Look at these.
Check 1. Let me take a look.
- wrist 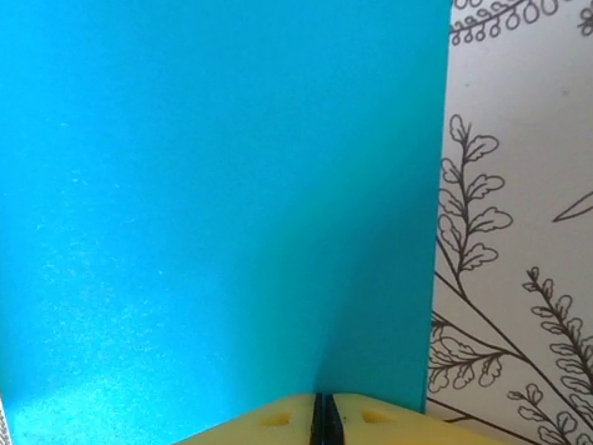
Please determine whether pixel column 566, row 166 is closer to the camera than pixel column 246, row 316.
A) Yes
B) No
A
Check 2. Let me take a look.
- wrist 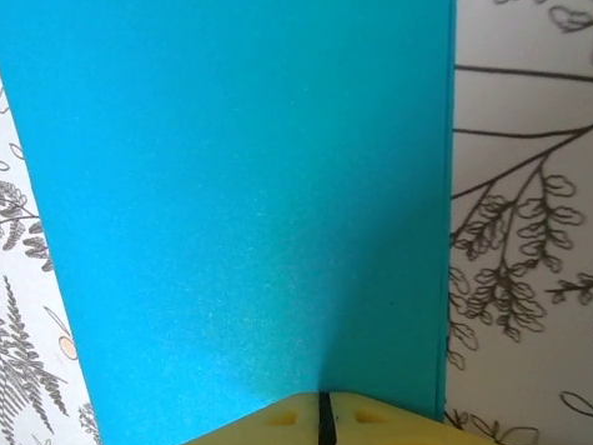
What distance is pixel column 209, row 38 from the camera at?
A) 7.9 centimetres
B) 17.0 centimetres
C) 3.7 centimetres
A
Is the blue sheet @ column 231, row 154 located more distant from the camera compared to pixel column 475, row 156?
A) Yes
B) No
A
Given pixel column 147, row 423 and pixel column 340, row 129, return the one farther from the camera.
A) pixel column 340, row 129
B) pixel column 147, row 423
B
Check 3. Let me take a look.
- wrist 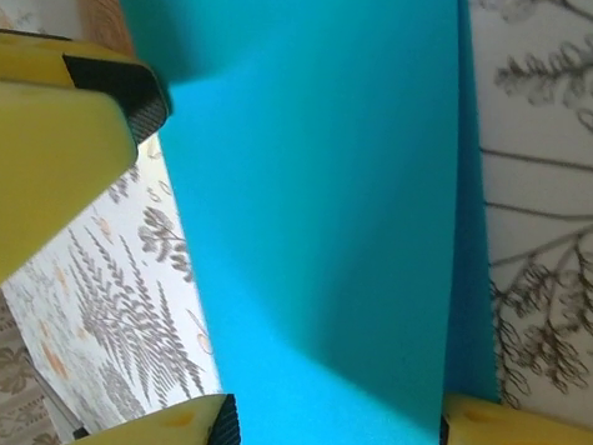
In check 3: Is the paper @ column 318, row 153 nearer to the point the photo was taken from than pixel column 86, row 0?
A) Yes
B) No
A
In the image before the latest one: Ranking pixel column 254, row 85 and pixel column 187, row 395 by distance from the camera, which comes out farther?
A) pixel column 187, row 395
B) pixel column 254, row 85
A
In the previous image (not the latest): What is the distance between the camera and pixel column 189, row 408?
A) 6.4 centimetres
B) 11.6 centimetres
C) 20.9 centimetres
B
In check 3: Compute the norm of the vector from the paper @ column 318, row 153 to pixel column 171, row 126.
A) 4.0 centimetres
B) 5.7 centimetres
B
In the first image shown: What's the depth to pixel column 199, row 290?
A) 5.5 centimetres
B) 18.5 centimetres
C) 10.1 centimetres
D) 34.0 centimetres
C
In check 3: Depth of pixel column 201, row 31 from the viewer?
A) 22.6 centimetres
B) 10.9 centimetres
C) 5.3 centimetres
B
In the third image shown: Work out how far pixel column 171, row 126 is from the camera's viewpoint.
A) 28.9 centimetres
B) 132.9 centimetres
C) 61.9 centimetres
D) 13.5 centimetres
D
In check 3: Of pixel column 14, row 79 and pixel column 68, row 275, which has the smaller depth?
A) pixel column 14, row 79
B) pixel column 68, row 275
A
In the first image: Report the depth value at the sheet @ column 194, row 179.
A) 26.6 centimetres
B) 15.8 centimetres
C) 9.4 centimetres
C
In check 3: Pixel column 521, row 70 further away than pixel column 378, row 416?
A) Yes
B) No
B
